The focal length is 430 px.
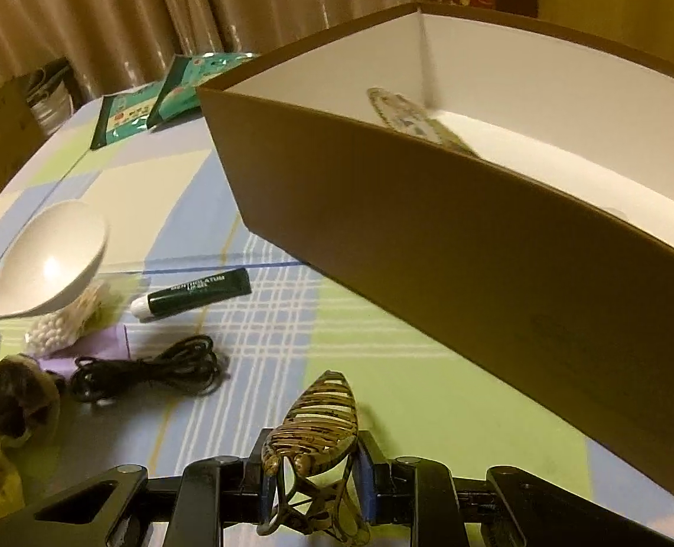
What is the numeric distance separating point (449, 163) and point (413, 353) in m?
0.11

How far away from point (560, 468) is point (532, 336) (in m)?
0.07

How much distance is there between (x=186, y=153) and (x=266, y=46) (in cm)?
96.9

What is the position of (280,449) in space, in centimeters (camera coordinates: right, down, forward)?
(-1.5, 4.7, 11.1)

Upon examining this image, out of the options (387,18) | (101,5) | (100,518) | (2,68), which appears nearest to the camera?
(100,518)

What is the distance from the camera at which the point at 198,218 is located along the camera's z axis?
341mm

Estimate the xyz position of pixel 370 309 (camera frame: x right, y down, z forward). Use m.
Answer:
(0.019, 0.020, 0.253)

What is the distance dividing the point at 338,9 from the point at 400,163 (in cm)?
116.8

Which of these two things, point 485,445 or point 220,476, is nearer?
point 220,476

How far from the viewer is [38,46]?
1145 millimetres

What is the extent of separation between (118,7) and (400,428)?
1423 mm

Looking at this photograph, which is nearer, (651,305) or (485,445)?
(651,305)

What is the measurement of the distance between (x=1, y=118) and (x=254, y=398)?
3.999ft

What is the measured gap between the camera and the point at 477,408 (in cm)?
20.0

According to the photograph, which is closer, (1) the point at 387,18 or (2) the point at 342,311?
(2) the point at 342,311

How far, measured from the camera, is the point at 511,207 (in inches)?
5.69

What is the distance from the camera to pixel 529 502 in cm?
6.9

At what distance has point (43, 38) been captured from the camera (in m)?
1.12

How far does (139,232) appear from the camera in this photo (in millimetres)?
345

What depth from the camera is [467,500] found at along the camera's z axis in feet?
0.26

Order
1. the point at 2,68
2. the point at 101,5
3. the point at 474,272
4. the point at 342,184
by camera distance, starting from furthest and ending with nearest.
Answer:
the point at 2,68 → the point at 101,5 → the point at 342,184 → the point at 474,272

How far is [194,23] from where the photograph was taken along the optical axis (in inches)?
43.91

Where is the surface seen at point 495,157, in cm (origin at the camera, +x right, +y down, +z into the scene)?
(12.9, -9.7, 33.6)
